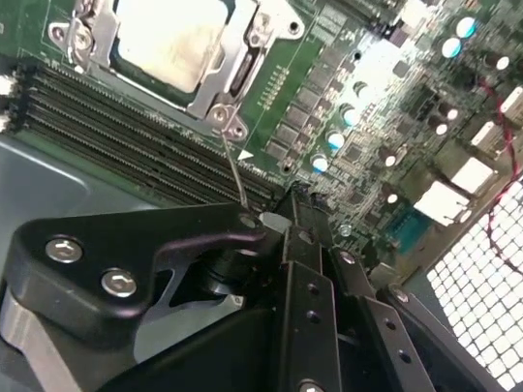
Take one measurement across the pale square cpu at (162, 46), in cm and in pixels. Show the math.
True size ≈ 4.2 cm
Edge pixels: (118, 46), (210, 46)
Size in the image = 210 - 118 = 92 px
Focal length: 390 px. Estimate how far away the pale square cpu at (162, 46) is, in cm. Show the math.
Distance from the camera = focal length * true size / size in the image = 390 * 4.2 / 92 = 17.8 cm
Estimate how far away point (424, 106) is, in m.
0.19
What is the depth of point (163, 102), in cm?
18.9
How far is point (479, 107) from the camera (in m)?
0.18
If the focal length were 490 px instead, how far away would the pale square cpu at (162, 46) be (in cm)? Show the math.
Distance from the camera = focal length * true size / size in the image = 490 * 4.2 / 92 = 22.4 cm
